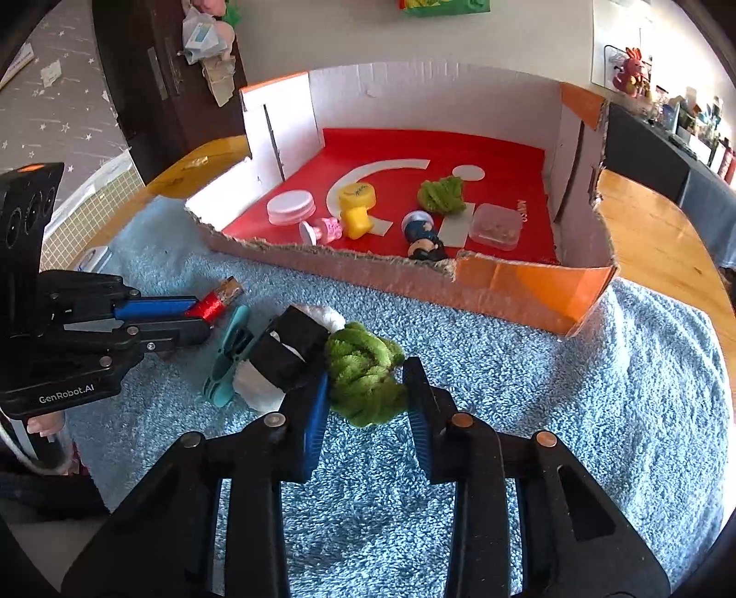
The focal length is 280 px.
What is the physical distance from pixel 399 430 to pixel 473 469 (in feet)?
0.200

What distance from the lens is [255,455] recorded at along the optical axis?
0.199ft

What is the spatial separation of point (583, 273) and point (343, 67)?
0.993 ft

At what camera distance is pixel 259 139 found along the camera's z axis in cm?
23.0

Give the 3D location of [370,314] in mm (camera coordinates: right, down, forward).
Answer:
(2, 12, 156)

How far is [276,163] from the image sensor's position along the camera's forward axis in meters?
0.264

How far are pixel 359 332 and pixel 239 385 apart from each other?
0.199 ft

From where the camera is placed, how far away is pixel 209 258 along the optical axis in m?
0.208

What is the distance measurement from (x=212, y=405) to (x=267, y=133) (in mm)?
244

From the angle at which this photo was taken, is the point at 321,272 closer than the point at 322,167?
Yes

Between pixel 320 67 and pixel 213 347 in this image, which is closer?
pixel 213 347

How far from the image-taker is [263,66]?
1.102m

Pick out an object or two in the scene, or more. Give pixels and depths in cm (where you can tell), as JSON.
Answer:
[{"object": "wooden table", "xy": [663, 230]}, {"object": "cardboard box", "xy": [529, 290], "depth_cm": 10.4}, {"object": "small clear container", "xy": [497, 227]}]

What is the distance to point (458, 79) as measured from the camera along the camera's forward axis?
0.208 m

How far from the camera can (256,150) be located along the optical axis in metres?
0.234

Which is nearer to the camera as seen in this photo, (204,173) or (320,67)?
(204,173)

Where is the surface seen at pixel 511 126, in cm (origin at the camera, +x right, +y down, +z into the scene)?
(14.3, -16.5, 21.7)

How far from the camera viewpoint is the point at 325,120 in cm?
29.2
